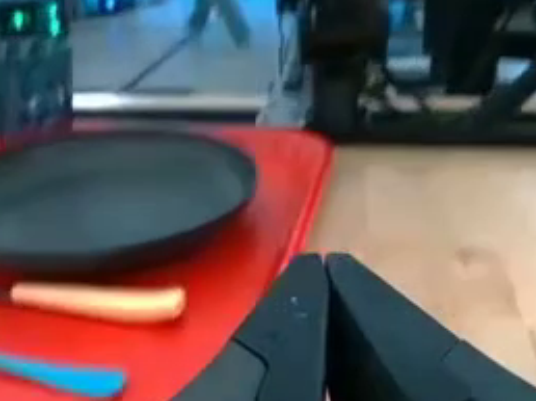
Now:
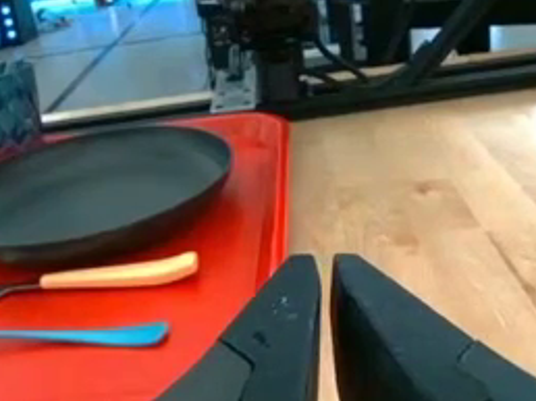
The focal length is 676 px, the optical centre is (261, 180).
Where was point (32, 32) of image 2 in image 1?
[129, 4]
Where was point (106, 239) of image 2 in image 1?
[87, 261]
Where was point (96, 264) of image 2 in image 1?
[77, 283]
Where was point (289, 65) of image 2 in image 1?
[349, 84]
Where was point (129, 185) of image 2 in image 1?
[143, 194]
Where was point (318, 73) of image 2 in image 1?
[381, 97]
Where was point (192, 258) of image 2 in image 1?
[178, 298]
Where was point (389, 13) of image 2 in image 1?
[478, 37]
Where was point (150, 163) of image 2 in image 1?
[172, 172]
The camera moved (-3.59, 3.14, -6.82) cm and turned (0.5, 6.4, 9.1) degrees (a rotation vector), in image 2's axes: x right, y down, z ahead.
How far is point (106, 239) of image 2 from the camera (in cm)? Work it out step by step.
Same point in image 1: (87, 261)
Lens distortion: small
Corrected for the turn = (87, 261) rotated by (-0.5, -6.4, -9.1) degrees = (20, 304)
Disparity in x = 20 - 106 = -86 px
Pixels from centre = 20 - 261 = -241 px
Depth = (focal length × move right - pixels from centre × move ahead) / disparity = (676 × (-3.59) - (-241) × (-6.82)) / (-86) = (-2426.84 - 1643.62) / (-86) = -4070.46 / (-86) = 47.3 cm
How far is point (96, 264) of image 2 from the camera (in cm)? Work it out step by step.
Same point in image 1: (77, 283)
Lens distortion: small
Corrected for the turn = (77, 283) rotated by (-0.5, -6.4, -9.1) degrees = (13, 328)
Disparity in x = 13 - 96 = -83 px
Pixels from centre = 13 - 261 = -248 px
Depth = (focal length × move right - pixels from centre × move ahead) / disparity = (676 × (-3.59) - (-248) × (-6.82)) / (-83) = (-2426.84 - 1691.36) / (-83) = -4118.2 / (-83) = 49.6 cm
